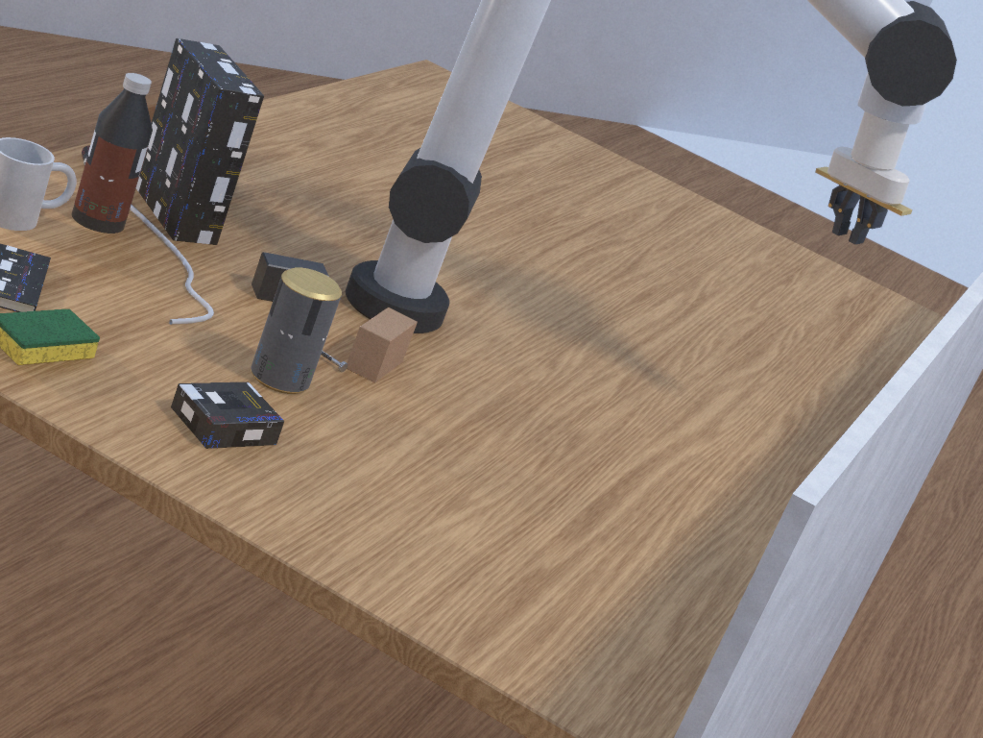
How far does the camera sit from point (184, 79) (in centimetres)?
223.8

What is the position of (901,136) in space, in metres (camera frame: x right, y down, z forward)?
(0.461, -0.260, 2.103)

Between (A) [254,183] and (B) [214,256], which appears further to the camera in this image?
(A) [254,183]

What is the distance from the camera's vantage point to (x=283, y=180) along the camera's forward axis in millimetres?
2540

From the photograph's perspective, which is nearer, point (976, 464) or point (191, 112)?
point (191, 112)

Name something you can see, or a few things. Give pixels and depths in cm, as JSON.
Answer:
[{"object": "bottle", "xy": [115, 159], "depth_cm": 215.1}]

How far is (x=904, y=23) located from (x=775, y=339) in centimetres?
72.3

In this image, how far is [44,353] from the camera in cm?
186.4

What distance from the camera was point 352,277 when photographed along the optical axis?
2254 millimetres

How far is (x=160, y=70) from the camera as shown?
5.345 meters

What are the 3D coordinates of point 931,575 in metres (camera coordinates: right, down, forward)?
(0.984, 0.460, 4.186)

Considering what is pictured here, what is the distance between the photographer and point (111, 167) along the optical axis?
2.155 m

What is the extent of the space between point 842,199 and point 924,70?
202mm

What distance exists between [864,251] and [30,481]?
11.869ft

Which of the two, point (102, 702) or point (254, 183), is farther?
point (102, 702)

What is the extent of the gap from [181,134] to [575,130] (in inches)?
161.57

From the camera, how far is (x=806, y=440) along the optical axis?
2378 mm

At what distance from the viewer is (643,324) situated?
8.316 ft
